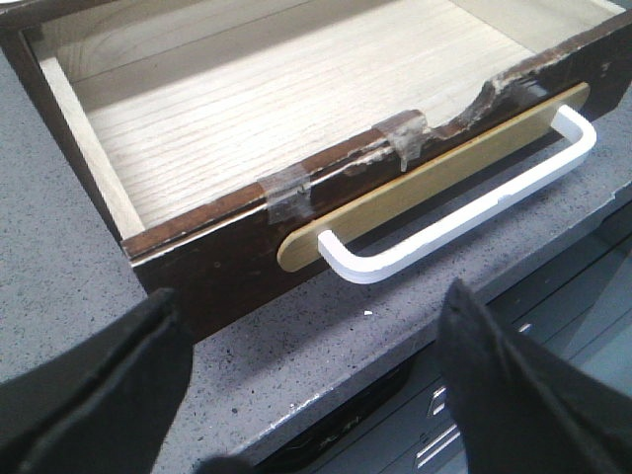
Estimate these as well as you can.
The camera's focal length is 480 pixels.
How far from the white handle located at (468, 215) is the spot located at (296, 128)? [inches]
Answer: Just about 5.3 in.
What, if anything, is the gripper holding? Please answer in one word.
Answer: Nothing
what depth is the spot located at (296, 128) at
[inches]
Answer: Its depth is about 12.3 in.
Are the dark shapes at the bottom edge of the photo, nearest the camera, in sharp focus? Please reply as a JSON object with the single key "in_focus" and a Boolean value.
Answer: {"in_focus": false}
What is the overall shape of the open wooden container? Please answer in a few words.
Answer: A shallow rectangular box
